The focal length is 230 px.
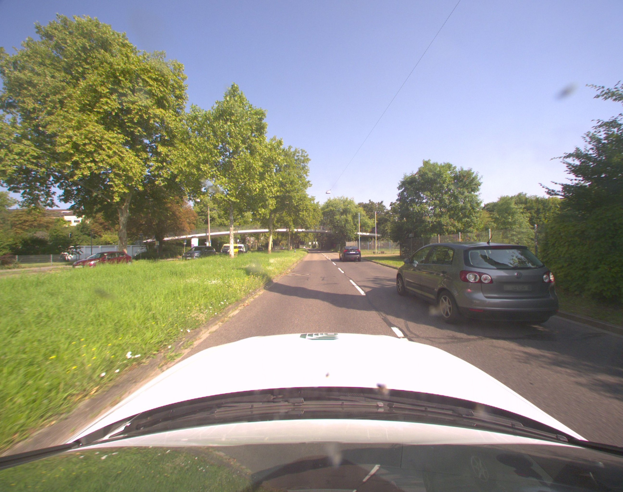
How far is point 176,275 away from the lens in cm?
761

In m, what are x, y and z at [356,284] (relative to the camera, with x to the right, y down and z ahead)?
(1.54, 1.50, 8.82)

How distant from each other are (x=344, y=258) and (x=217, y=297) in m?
17.0

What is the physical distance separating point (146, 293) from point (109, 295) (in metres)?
0.98

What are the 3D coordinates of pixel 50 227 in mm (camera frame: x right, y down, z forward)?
(-64596, -4061, 56659)

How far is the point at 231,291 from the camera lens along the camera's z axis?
6.12 meters

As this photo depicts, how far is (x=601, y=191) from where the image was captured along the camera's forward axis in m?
4.94

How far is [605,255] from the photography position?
4.99 meters

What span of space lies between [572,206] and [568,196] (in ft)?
0.76

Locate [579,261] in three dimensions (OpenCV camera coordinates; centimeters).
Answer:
(651, 42, 576)

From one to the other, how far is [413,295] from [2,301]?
28.7ft

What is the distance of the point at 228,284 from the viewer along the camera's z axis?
6.98 m

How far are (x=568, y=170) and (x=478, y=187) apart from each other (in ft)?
48.8

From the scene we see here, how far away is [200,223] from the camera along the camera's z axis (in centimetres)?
6698

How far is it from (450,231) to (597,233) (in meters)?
14.5

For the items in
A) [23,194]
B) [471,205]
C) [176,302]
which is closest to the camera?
[176,302]

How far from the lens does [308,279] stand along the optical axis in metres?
10.7

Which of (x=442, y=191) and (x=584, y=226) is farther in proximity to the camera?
(x=442, y=191)

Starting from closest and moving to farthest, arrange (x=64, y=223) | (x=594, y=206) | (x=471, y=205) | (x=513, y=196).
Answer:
1. (x=594, y=206)
2. (x=471, y=205)
3. (x=513, y=196)
4. (x=64, y=223)

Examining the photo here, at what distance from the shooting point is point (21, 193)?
70.5 feet

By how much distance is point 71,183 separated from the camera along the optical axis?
78.0 ft

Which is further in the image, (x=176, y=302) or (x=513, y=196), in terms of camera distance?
(x=513, y=196)

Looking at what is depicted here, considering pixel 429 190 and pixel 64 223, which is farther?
pixel 64 223
